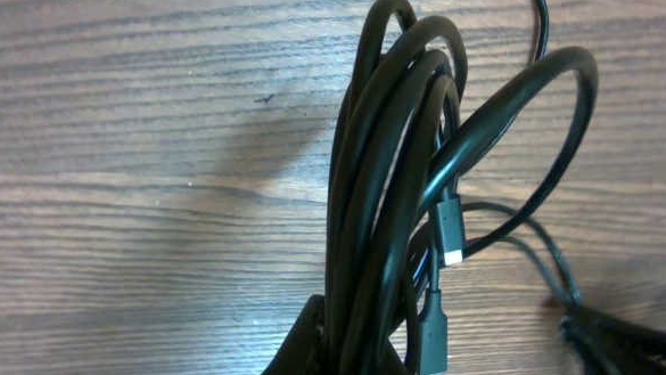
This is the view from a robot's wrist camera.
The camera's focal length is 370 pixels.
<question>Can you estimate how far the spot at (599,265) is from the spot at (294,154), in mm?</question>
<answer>It's about 228 millimeters.</answer>
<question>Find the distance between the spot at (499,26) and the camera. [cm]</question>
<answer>The camera is 22.3 centimeters from the spot at (499,26).</answer>
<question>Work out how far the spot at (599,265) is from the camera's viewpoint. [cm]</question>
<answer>25.5 centimeters, roughly.</answer>
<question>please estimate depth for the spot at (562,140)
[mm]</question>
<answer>It's roughly 239 millimeters from the lens.</answer>
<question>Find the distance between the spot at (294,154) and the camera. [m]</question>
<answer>About 0.210 meters from the camera.</answer>
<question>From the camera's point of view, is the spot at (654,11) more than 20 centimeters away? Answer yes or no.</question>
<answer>Yes.</answer>
